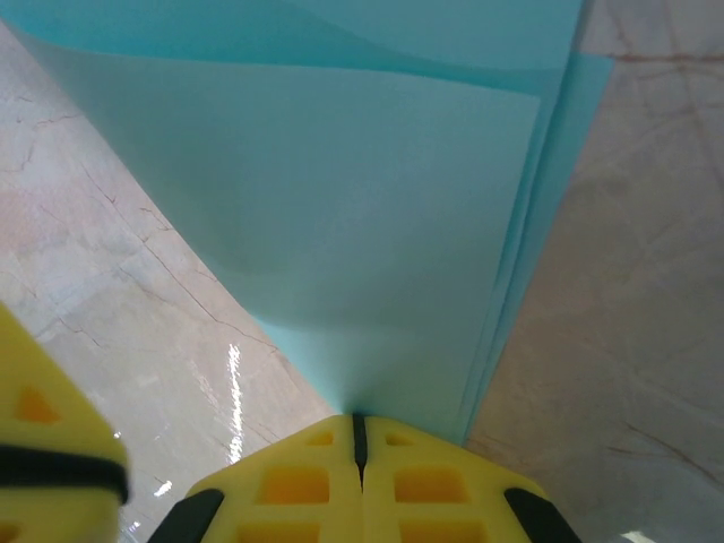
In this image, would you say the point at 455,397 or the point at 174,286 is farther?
the point at 174,286

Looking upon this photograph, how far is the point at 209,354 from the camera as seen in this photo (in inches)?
4.76

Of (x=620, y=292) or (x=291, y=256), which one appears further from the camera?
(x=291, y=256)

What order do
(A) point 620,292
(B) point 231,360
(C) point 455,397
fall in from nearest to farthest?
(A) point 620,292 → (C) point 455,397 → (B) point 231,360

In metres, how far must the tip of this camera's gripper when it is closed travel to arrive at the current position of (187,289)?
0.06

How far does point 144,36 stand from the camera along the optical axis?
0.279ft

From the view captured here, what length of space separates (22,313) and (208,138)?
0.20 meters

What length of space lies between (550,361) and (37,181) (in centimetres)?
16.2

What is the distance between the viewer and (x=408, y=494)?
0.232 feet

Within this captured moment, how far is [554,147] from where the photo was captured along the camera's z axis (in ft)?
0.17

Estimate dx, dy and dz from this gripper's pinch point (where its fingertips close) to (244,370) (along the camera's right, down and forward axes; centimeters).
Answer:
(-3.0, -1.0, 2.0)

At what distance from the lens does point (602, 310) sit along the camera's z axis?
0.183ft

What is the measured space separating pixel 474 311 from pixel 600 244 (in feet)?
0.07

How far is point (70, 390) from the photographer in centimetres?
6.1

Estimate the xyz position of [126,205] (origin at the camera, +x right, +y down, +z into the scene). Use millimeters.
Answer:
(-61, -18, 117)

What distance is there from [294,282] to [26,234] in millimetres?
145

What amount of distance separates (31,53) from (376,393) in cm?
12.3

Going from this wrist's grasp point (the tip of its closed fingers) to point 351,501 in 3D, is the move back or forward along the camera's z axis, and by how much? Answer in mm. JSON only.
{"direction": "back", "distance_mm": 33}

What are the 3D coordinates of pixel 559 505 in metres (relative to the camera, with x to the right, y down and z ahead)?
(0.033, 0.038, 0.071)

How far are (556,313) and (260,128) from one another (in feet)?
0.18

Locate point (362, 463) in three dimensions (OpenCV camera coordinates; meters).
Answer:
(0.001, 0.030, 0.070)

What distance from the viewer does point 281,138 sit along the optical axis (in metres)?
0.07

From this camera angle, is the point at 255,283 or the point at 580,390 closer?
the point at 580,390

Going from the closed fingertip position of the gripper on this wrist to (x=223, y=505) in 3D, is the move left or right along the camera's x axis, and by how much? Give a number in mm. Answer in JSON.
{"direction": "left", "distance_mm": 19}

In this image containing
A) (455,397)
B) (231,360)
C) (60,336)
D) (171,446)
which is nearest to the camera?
(455,397)

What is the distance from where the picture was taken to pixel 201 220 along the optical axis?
0.10 m

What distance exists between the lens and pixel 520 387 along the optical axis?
67 mm
